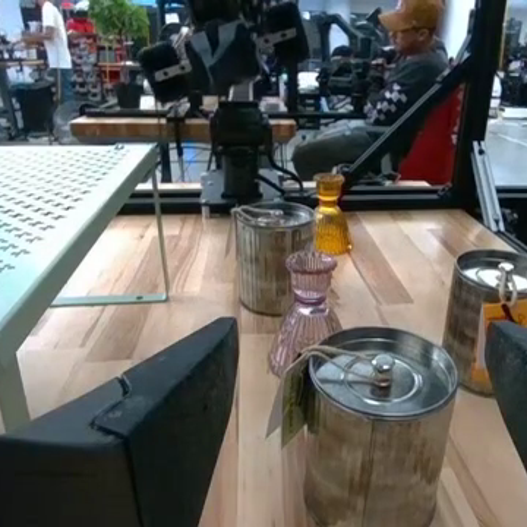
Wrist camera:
[request] Give the sideways, vertical and forward/back distances from the fingertips to the silver holder near [378, 403]. Roughly is fine. Reply in plain English.
[reply] About 0.02 meters to the right, 0.09 meters down and 0.10 meters forward.
